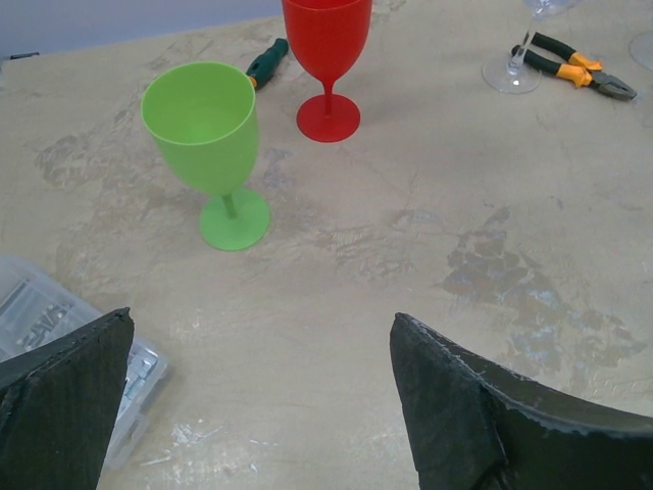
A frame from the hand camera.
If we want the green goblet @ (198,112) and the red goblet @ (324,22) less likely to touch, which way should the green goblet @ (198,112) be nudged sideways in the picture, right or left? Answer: left
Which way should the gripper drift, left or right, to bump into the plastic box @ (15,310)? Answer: left
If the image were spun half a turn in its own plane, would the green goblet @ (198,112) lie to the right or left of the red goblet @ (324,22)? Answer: right
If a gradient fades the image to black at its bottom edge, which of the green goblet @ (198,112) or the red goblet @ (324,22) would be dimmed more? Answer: the green goblet
